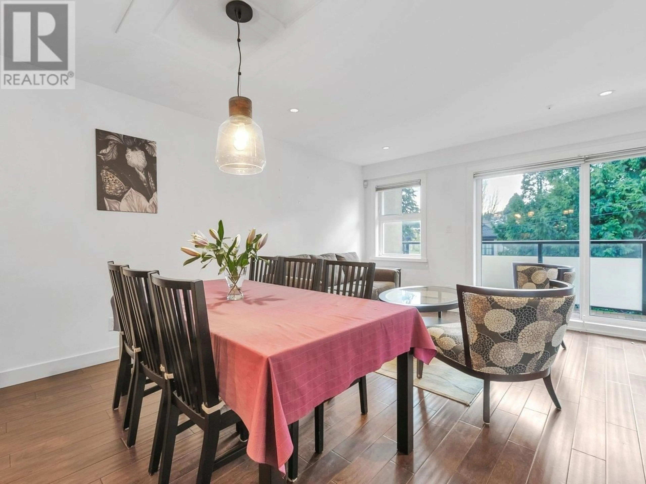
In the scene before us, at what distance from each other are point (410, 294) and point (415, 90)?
196 centimetres

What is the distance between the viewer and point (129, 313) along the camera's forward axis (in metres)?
1.52

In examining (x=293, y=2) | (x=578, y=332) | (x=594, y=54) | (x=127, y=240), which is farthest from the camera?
(x=578, y=332)

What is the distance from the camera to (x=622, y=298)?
3.34 meters

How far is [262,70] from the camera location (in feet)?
7.71

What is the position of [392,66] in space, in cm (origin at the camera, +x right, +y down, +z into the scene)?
(54, -137, 229)

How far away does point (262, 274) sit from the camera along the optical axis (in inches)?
109

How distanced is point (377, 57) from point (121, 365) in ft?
8.96

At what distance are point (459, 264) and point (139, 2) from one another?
4.39 m

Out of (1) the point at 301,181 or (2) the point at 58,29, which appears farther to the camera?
(1) the point at 301,181

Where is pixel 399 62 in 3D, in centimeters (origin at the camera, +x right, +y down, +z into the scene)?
(59, -137, 224)

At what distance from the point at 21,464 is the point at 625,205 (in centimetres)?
543

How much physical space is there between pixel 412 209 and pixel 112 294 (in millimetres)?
4284

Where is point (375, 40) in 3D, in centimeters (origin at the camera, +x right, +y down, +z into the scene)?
(35, -137, 199)

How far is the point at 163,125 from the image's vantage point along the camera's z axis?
2990mm

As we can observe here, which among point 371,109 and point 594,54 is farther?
point 371,109

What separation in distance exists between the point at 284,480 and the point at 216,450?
1.01ft

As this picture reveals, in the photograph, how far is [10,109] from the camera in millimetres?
2238

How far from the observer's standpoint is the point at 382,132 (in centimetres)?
373

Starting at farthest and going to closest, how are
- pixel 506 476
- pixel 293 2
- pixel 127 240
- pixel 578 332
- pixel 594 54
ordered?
pixel 578 332 > pixel 127 240 > pixel 594 54 > pixel 293 2 > pixel 506 476

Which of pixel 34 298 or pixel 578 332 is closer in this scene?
pixel 34 298

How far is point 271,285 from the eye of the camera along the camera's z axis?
2.34m

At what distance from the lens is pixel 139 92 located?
271 centimetres
